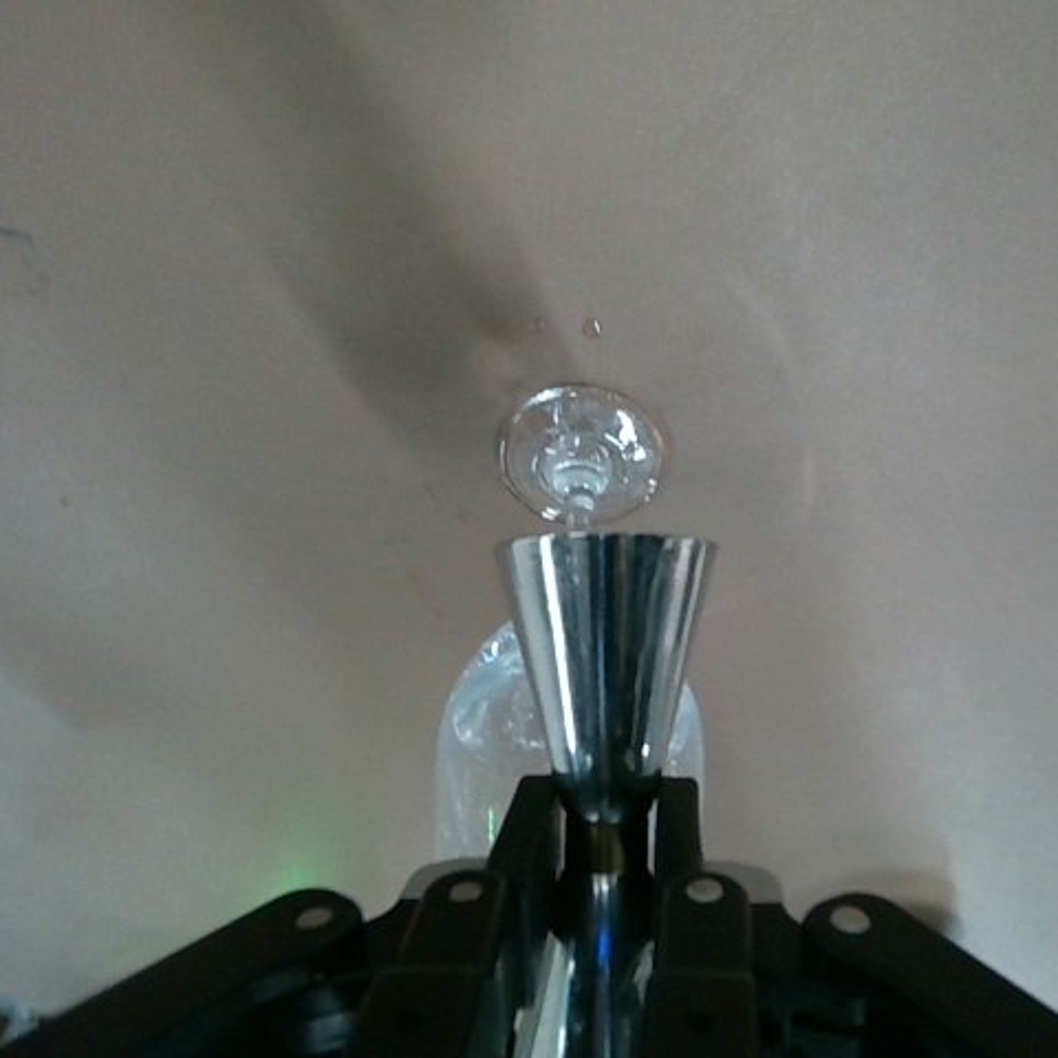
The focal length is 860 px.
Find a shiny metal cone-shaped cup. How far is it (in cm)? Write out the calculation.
Location: (605, 605)
Opposite edges: (608, 534), (608, 821)
Size in pixels = 821 - 534 = 287 px
Physical size: about 4.9 cm
Distance from the camera = focal length * physical size / size in pixels = 860 * 4.9 / 287 = 14.7 cm
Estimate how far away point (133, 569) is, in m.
0.387
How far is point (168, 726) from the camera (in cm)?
46.6
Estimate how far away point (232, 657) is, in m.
0.430
